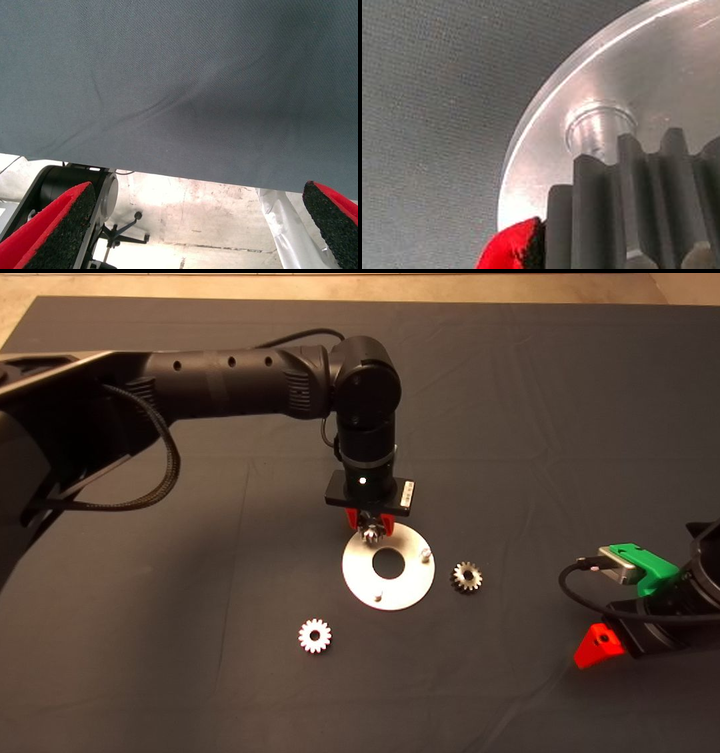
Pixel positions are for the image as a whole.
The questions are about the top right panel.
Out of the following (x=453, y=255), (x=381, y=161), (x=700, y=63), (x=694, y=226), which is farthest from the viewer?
(x=453, y=255)

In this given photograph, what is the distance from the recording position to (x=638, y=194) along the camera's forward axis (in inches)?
3.08

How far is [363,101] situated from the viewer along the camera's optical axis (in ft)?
0.412

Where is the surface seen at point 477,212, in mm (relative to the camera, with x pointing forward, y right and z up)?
(146, -16, -20)

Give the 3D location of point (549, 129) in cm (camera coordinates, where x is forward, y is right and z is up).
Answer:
(12.2, 0.2, 0.1)

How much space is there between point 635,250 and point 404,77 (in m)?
0.072

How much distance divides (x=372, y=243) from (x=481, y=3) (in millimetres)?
76

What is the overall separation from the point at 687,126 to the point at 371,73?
0.232 feet

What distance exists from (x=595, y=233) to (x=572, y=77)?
1.79 inches

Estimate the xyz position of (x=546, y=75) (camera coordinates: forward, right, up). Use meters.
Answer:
(0.122, 0.002, 0.013)

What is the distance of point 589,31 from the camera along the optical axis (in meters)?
0.116

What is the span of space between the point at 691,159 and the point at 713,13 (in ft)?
0.113

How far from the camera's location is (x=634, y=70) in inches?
4.48

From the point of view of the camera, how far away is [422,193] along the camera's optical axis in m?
0.142

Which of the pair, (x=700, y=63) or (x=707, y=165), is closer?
(x=707, y=165)

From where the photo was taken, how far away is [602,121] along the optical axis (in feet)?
0.382

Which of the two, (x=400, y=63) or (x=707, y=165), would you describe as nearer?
(x=707, y=165)

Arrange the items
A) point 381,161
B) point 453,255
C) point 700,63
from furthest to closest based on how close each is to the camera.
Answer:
1. point 453,255
2. point 381,161
3. point 700,63

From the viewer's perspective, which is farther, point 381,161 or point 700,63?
point 381,161

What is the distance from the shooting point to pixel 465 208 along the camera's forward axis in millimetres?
145

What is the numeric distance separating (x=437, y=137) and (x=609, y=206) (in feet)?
0.199

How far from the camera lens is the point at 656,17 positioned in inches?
4.22

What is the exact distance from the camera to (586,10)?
0.113 metres
